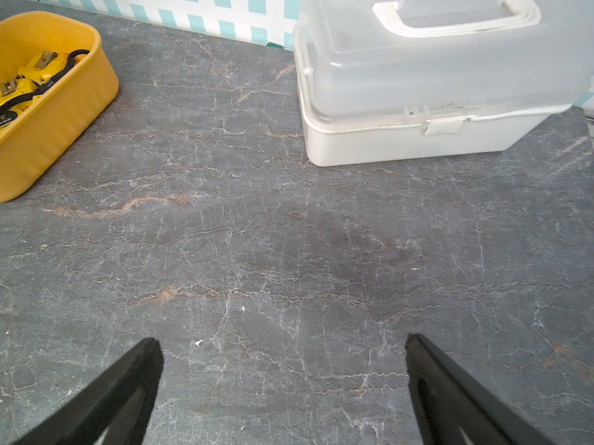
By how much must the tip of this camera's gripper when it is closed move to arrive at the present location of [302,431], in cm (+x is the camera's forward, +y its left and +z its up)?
(11.0, -0.9, -11.0)

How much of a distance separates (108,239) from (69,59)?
0.277m

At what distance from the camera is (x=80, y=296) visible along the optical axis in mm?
236

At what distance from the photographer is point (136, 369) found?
0.248 feet

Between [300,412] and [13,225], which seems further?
[13,225]

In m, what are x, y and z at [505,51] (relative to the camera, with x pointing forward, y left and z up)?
(0.207, -0.166, 0.128)

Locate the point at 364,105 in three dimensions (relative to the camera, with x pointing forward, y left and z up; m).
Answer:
(0.227, -0.060, 0.099)

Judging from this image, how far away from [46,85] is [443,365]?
0.507 metres

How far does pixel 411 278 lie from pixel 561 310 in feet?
0.449

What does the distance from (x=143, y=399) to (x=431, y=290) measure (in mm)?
253

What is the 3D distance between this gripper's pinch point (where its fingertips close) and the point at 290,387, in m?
0.148

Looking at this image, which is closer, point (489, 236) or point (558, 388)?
point (558, 388)

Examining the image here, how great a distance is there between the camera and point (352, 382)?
22.2 centimetres

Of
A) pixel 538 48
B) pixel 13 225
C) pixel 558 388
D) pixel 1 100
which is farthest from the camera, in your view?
pixel 1 100

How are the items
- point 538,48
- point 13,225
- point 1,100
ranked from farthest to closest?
point 1,100 → point 13,225 → point 538,48

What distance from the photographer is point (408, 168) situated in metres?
0.314

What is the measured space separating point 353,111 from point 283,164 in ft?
0.359

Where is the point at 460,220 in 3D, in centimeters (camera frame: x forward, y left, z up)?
(28.8, -17.9, 0.2)

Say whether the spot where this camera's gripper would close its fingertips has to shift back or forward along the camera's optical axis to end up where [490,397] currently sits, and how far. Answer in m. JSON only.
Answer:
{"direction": "back", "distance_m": 0.033}

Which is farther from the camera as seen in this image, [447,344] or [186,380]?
[447,344]

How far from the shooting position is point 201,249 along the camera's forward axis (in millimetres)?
263

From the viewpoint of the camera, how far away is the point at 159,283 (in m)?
0.246

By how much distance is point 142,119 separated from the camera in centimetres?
33.0

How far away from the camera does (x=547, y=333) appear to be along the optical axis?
246 millimetres

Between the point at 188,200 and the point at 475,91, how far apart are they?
30.5cm

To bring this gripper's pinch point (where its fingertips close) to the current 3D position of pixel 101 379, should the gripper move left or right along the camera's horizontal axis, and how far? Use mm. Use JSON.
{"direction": "left", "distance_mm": 45}

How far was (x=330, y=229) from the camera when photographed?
278mm
